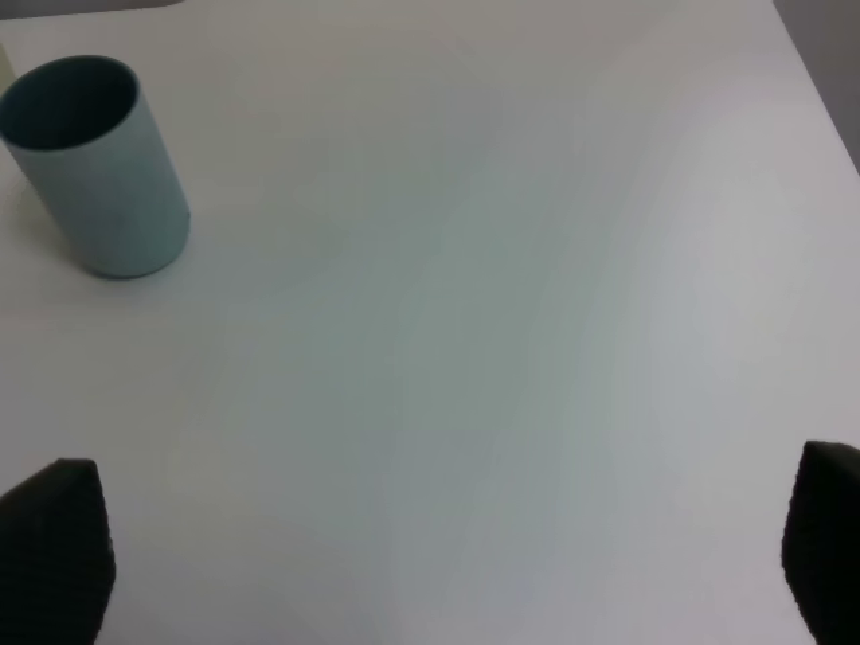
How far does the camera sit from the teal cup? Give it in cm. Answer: 37.7
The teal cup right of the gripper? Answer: no
